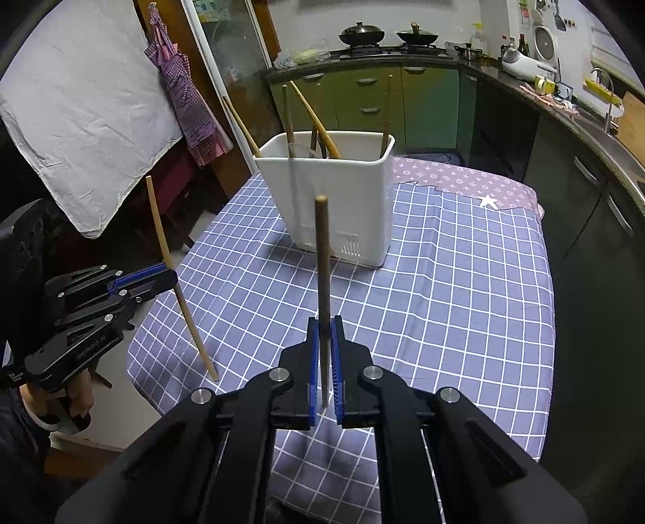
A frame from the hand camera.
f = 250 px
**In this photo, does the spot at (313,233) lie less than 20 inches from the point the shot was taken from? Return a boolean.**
true

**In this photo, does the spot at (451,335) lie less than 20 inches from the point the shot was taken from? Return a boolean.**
true

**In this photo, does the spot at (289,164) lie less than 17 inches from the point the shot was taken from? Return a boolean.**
true

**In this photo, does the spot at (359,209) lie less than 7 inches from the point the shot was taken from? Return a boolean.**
false

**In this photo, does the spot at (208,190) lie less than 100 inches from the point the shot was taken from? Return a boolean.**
true

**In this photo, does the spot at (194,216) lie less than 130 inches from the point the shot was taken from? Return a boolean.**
true

